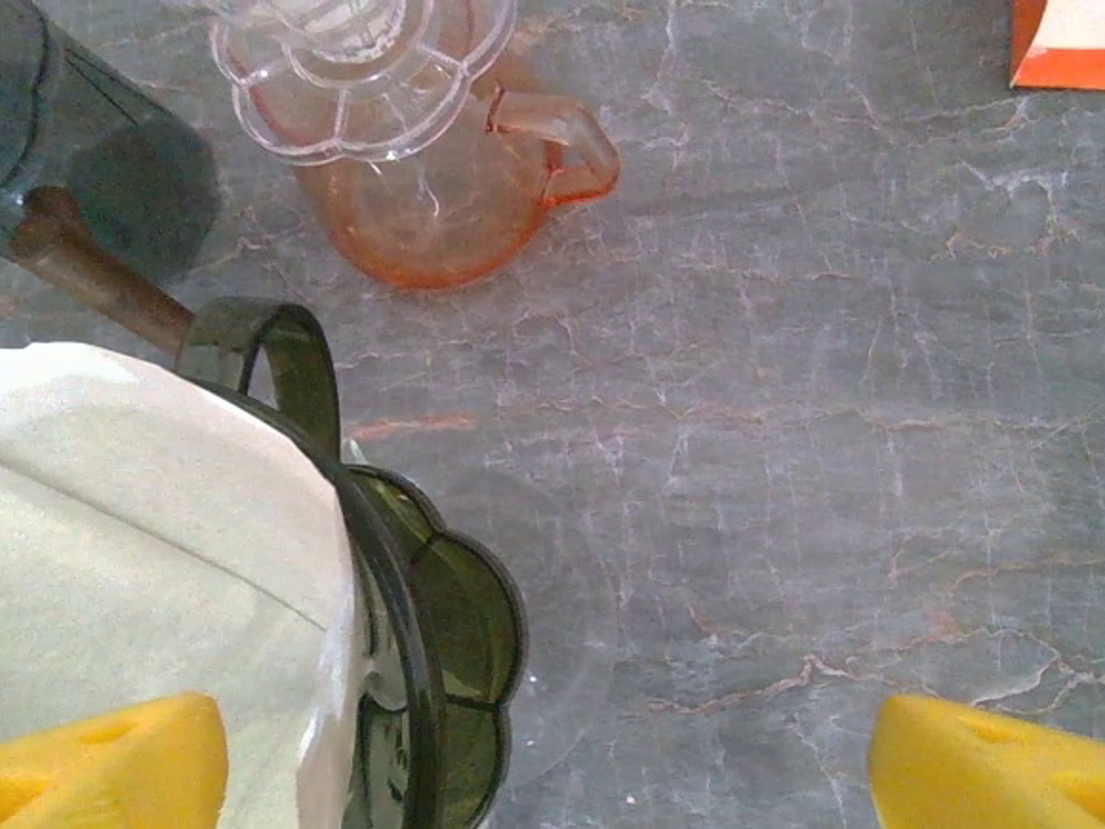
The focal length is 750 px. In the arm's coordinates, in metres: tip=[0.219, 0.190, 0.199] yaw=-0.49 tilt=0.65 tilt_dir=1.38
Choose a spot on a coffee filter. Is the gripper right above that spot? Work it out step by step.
Coffee filter: at (100, 534)
Spot straight below the gripper: (656, 628)
Error right in the picture ≈ -0.077 m
Error up in the picture ≈ 0.025 m
Picture right, in the arm's axes = (cos(yaw), sin(yaw)) = (cos(-0.49), sin(-0.49)) = (0.882, -0.471)
Picture up, in the arm's axes = (-sin(yaw), cos(yaw)) = (0.471, 0.882)
Move = error right * picture right + error up * picture up = -0.077 * (0.882, -0.471) + 0.025 * (0.471, 0.882) = (-0.056, 0.058) m
Target = tip + move = (0.219, 0.190) + (-0.056, 0.058) = (0.163, 0.248) m
Length of the move = sqrt((-0.056)^2 + 0.058^2) = 0.081 m
Lined up (within 0.02 m)? 0.081 >= 0.02, so no
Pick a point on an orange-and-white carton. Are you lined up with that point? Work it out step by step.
Orange-and-white carton: at (1081, 42)
Spot straight below the gripper: (656, 628)
Error right in the picture ≈ 0.152 m
Error up in the picture ≈ 0.201 m
Picture right, in the arm's axes = (cos(yaw), sin(yaw)) = (cos(-0.49), sin(-0.49)) = (0.882, -0.471)
Picture up, in the arm's axes = (-sin(yaw), cos(yaw)) = (0.471, 0.882)
Move = error right * picture right + error up * picture up = 0.152 * (0.882, -0.471) + 0.201 * (0.471, 0.882) = (0.229, 0.106) m
Target = tip + move = (0.219, 0.190) + (0.229, 0.106) = (0.448, 0.296) m
Length of the move = sqrt(0.229^2 + 0.106^2) = 0.252 m
Lined up (within 0.02 m)? 0.252 >= 0.02, so no
